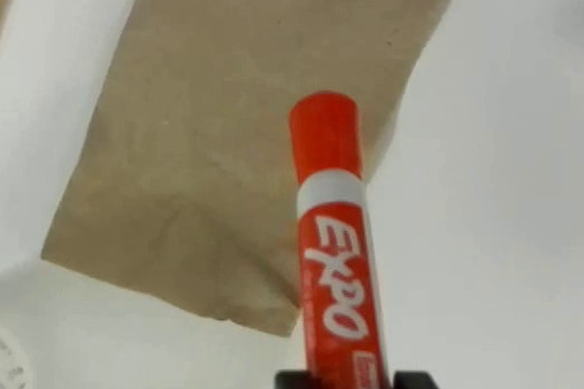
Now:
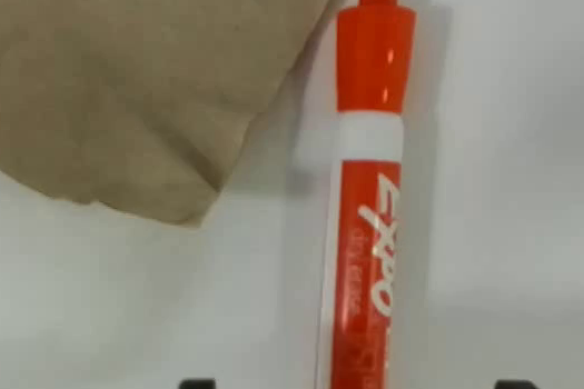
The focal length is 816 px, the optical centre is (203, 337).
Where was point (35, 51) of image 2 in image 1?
[185, 227]
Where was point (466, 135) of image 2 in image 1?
[457, 247]
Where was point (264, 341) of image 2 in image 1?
out of view
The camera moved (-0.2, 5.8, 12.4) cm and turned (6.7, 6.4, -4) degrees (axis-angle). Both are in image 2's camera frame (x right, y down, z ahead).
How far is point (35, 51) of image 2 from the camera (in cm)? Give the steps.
Match in image 1: (185, 227)
Lens distortion: small
Corrected for the turn = (185, 227) rotated by (-6.7, -6.4, 4) degrees = (98, 318)
Parallax in y = 318 - 51 = 267 px
Pixels from centre = 318 - 337 = -19 px
Depth = (focal length * move down - pixels from centre * move ahead) / parallax = (816 * 5.8 - (-19) * 12.4) / 267 = (4732.8 - (-235.6)) / 267 = 4968.4 / 267 = 18.6 cm
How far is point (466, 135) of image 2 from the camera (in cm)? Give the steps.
Match in image 1: (457, 247)
Lens distortion: small
Corrected for the turn = (457, 247) rotated by (-6.7, -6.4, 4) degrees = (361, 358)
Parallax in y = 358 - 135 = 223 px
Pixels from centre = 358 - 337 = 21 px
Depth = (focal length * move down - pixels from centre * move ahead) / parallax = (816 * 5.8 - 21 * 12.4) / 223 = (4732.8 - 260.4) / 223 = 4472.4 / 223 = 20.1 cm
